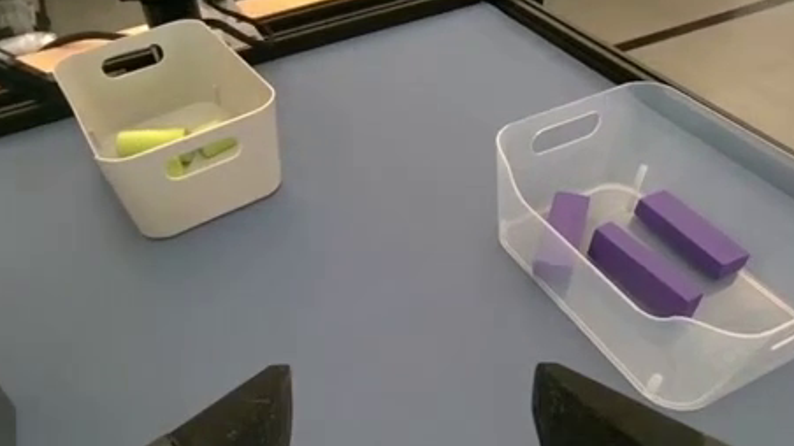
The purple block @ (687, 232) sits 13in from the gripper's fingertips.
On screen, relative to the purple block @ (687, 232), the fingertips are lower.
